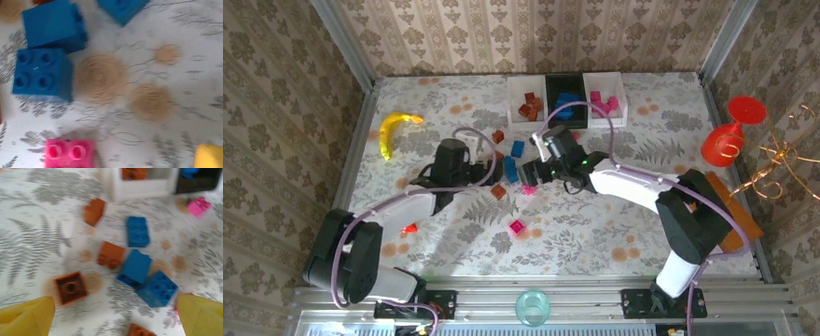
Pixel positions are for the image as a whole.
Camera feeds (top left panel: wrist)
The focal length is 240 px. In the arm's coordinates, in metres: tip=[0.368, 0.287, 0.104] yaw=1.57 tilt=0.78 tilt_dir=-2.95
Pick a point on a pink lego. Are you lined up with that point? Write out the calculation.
Pink lego: pixel (69, 164)
Going straight down, the gripper lands at: (111, 152)
Offset right in the image ≈ -0.026 m
Offset up in the image ≈ -0.006 m
Image right, in the arm's axes = (cos(yaw), sin(yaw)) = (cos(1.57), sin(1.57)) = (0.001, 1.000)
Image up, in the arm's axes = (-sin(yaw), cos(yaw)) = (-1.000, 0.001)
Move = offset right × image right + offset up × image up = -0.026 × (0.001, 1.000) + (-0.006) × (-1.000, 0.001) = (0.006, -0.026) m
Goal = tip + move = (0.368, 0.287) + (0.006, -0.026) = (0.374, 0.261) m
Length of the move = √(0.006² + (-0.026)²) = 0.027 m
Lined up (within 0.02 m)? 0.027 ≥ 0.02, so no
